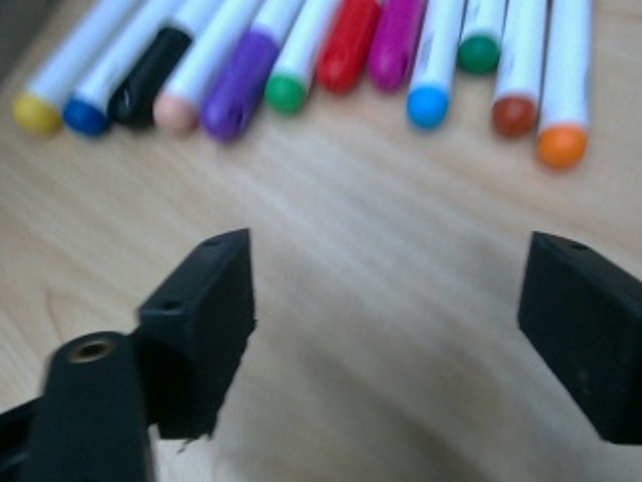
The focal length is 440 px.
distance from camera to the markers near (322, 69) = 0.159 metres
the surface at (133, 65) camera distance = 0.171 metres
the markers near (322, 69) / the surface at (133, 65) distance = 0.074 metres
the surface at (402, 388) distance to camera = 0.116 metres
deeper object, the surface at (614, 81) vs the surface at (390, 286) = The surface at (614, 81)
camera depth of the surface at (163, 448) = 0.117 metres
